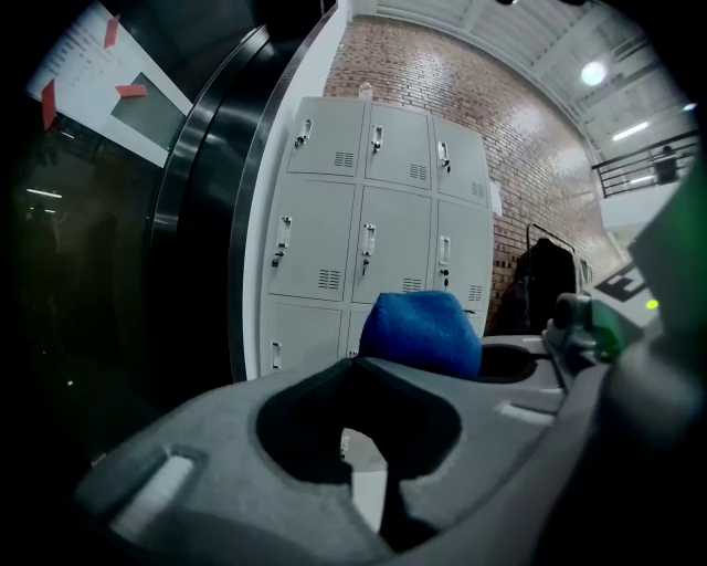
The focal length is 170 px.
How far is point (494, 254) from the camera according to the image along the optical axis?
3.278 ft

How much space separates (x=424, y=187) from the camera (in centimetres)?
54.7

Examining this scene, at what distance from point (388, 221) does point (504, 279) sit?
1.133 metres

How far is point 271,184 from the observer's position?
526 mm

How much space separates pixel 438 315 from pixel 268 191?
66.2cm

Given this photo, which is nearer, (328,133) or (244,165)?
(244,165)

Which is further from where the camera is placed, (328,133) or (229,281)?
(328,133)

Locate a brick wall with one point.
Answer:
(531, 133)

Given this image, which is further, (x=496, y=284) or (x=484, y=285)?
(x=496, y=284)

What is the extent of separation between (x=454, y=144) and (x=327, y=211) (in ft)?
2.139

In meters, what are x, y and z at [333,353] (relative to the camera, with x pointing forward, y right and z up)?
(0.569, -0.076, -0.261)

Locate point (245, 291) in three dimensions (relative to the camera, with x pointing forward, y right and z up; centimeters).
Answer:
(49.8, -36.1, -3.4)

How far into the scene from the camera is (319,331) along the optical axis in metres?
0.565

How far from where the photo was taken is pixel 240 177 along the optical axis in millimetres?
357

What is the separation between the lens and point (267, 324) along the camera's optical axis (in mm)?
560

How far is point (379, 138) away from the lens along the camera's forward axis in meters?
0.537

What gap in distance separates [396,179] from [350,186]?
16.9 cm

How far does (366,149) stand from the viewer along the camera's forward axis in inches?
21.15
